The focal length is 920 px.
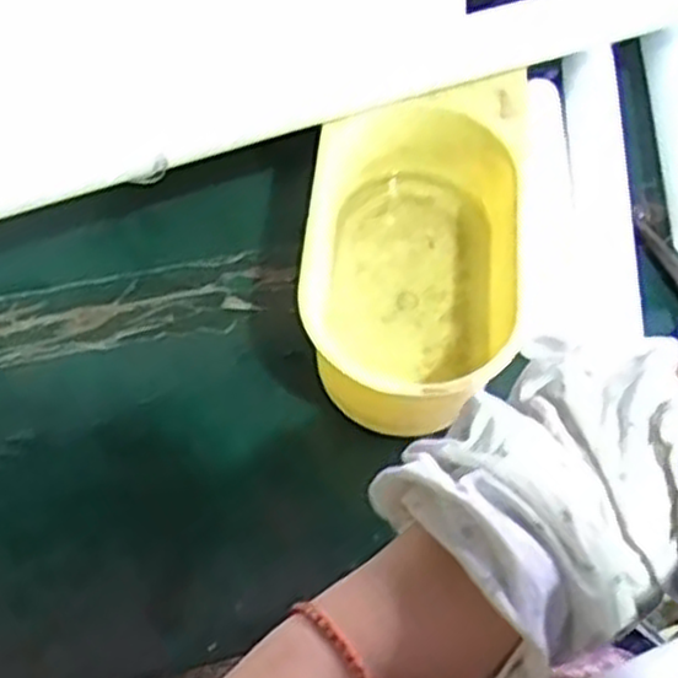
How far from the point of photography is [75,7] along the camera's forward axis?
1011mm

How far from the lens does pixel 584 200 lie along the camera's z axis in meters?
0.698

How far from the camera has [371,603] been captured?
315mm

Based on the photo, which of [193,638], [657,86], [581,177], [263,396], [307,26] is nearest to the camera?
[193,638]

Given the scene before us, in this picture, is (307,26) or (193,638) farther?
(307,26)

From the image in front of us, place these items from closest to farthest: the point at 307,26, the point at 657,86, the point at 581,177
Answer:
the point at 581,177
the point at 657,86
the point at 307,26

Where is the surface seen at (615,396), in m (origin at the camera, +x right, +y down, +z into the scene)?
(0.104, 0.021, 0.342)

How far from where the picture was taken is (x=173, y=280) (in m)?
0.708

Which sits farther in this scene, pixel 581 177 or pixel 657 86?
pixel 657 86

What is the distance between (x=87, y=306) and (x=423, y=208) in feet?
0.876

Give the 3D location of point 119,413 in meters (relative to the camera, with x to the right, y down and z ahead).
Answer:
(-0.151, 0.051, 0.641)

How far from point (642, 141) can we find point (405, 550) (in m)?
0.551

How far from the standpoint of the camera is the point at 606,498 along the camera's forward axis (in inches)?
12.63

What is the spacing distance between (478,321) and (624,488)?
342mm

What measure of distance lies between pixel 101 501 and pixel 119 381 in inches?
3.69

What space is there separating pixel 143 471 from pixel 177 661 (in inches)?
5.07

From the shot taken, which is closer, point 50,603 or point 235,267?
point 50,603

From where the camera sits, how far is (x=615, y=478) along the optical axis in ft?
1.058

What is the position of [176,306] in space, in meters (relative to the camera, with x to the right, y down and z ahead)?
(-0.120, -0.024, 0.689)

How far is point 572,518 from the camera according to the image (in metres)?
0.312

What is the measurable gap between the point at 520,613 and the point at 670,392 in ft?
0.354

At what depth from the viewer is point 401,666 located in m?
0.310

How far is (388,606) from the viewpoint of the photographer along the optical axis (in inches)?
12.47
